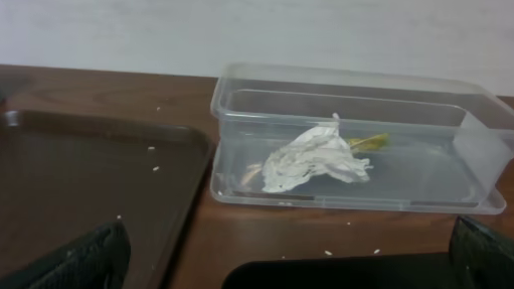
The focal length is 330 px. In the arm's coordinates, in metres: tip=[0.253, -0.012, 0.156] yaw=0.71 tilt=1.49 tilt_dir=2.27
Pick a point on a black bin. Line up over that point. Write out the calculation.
Black bin: at (306, 285)
Where the gripper would land: below the image
Offset right in the image ≈ 0.026 m
Offset up in the image ≈ 0.088 m
Image right, in the arm's axes = (cos(yaw), sin(yaw)) = (cos(0.71), sin(0.71)) = (0.758, 0.652)
Image up, in the arm's axes = (-sin(yaw), cos(yaw)) = (-0.652, 0.758)
Move = offset right · image right + offset up · image up = 0.026 · (0.758, 0.652) + 0.088 · (-0.652, 0.758) = (-0.038, 0.084) m
New position = tip + move = (0.253, -0.012) + (-0.038, 0.084) = (0.215, 0.072) m
Distance to move = √((-0.038)² + 0.084²) = 0.092 m
Lined up before the move (within 0.02 m)? 0.092 ≥ 0.02, so no
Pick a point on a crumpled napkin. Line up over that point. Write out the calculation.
Crumpled napkin: at (311, 160)
Where the gripper would land: below the image
Offset right in the image ≈ 0.035 m
Offset up in the image ≈ 0.206 m
Image right, in the arm's axes = (cos(yaw), sin(yaw)) = (cos(0.71), sin(0.71)) = (0.758, 0.652)
Image up, in the arm's axes = (-sin(yaw), cos(yaw)) = (-0.652, 0.758)
Move = offset right · image right + offset up · image up = 0.035 · (0.758, 0.652) + 0.206 · (-0.652, 0.758) = (-0.108, 0.179) m
New position = tip + move = (0.253, -0.012) + (-0.108, 0.179) = (0.145, 0.167) m
Distance to move = √((-0.108)² + 0.179²) = 0.209 m
Lined up before the move (within 0.02 m)? 0.209 ≥ 0.02, so no
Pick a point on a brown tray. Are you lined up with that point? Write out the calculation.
Brown tray: at (65, 179)
Where the gripper would land: below the image
Offset right in the image ≈ -0.219 m
Offset up in the image ≈ 0.202 m
Image right, in the arm's axes = (cos(yaw), sin(yaw)) = (cos(0.71), sin(0.71)) = (0.758, 0.652)
Image up, in the arm's axes = (-sin(yaw), cos(yaw)) = (-0.652, 0.758)
Move = offset right · image right + offset up · image up = -0.219 · (0.758, 0.652) + 0.202 · (-0.652, 0.758) = (-0.298, 0.010) m
New position = tip + move = (0.253, -0.012) + (-0.298, 0.010) = (-0.045, -0.002) m
Distance to move = √((-0.298)² + 0.010²) = 0.298 m
Lined up (within 0.02 m)? 0.298 ≥ 0.02, so no
